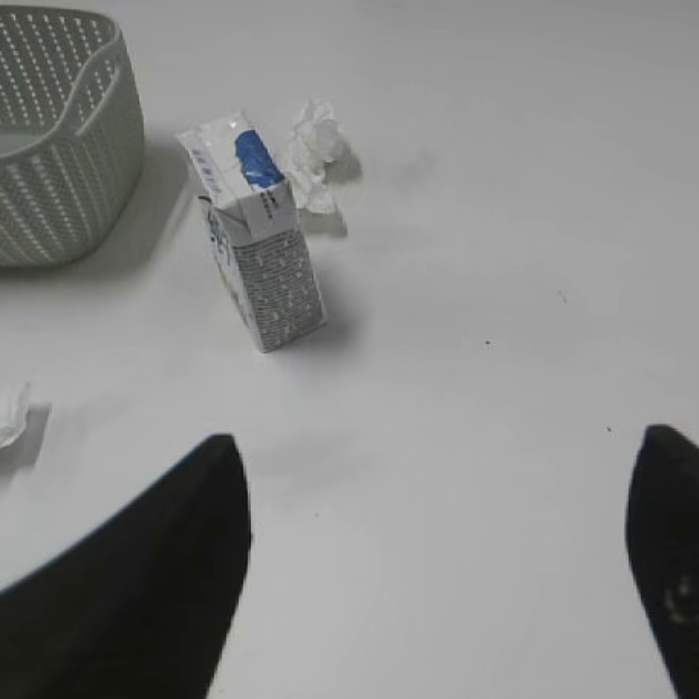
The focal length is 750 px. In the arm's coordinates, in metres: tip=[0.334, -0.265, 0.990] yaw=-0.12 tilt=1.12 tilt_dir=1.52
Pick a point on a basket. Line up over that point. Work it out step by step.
Basket: at (16, 191)
Going straight down, the gripper lands: below the image
Gap right in the image ≈ -0.233 m
Gap up in the image ≈ 0.253 m
Image right, in the arm's axes = (cos(yaw), sin(yaw)) = (cos(-0.12), sin(-0.12)) = (0.993, -0.120)
Image up, in the arm's axes = (-sin(yaw), cos(yaw)) = (0.120, 0.993)
Move = gap right × image right + gap up × image up = -0.233 × (0.993, -0.120) + 0.253 × (0.120, 0.993) = (-0.201, 0.279) m
New position = tip + move = (0.334, -0.265) + (-0.201, 0.279) = (0.133, 0.014) m
Distance to move = √((-0.201)² + 0.279²) = 0.344 m
Lined up to begin with (within 0.02 m)? 0.344 ≥ 0.02, so no
